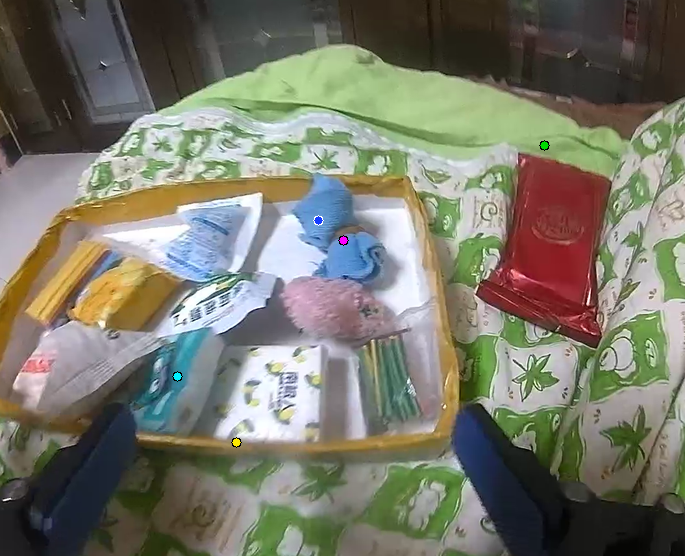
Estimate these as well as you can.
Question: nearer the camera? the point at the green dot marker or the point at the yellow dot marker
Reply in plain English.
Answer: In the comparison between the point at the green dot marker and the point at the yellow dot marker, the closer to the camera is the point at the yellow dot marker.

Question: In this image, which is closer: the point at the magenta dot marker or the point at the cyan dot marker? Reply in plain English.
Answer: Comparing the point at the magenta dot marker and the point at the cyan dot marker, the smaller distance from the camera belongs to the point at the cyan dot marker.

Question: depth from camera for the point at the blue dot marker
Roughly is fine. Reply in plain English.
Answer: The point at the blue dot marker lies at roughly 25 cm from the camera.

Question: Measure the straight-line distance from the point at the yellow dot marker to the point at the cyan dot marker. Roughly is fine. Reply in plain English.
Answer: Going straight from the point at the yellow dot marker to the point at the cyan dot marker covers 4 cm.

